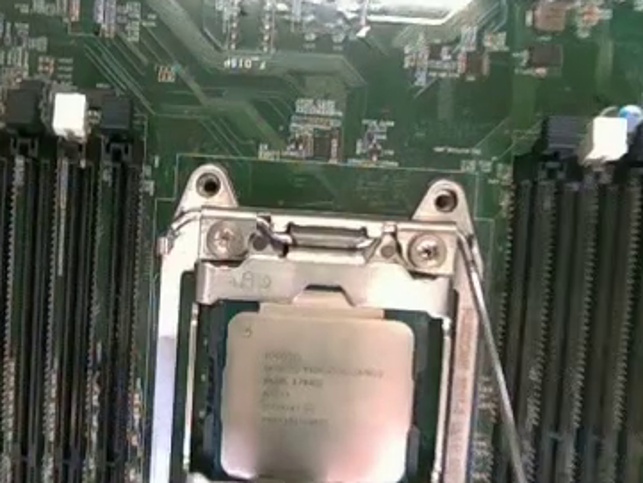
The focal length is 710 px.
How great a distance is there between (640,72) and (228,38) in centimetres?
9.7

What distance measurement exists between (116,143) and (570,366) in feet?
0.382

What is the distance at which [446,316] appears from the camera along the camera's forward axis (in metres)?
0.165

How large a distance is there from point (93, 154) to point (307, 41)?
0.184 feet

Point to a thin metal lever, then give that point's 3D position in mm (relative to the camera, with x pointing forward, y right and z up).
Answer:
[512,441], at (172, 45, -48)

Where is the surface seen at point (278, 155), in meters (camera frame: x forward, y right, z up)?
(0.167, -0.010, 0.020)

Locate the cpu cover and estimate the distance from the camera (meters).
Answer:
[435, 362], 0.167 meters

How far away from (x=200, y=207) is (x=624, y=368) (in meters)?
0.107

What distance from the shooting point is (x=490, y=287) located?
171 mm

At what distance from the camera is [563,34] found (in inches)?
6.81

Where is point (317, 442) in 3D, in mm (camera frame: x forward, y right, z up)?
(162, -1, -46)

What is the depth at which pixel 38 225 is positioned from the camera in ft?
0.525

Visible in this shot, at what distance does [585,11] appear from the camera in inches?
6.78

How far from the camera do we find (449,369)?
0.554ft

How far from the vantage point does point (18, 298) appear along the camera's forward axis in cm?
16.0

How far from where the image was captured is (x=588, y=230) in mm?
173

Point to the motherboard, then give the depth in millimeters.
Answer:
[275, 24], 166 millimeters
